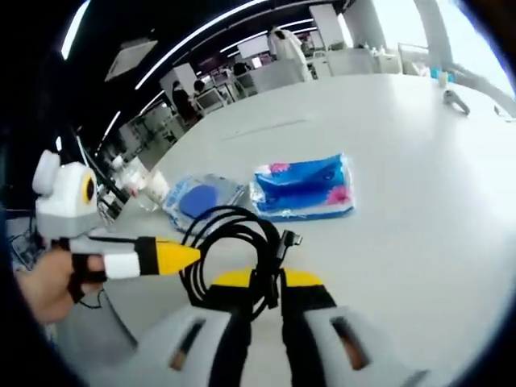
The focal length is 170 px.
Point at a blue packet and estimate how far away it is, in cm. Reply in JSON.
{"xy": [305, 189], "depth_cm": 22.4}
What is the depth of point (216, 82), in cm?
289.9
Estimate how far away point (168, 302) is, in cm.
18.1
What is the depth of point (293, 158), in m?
0.305
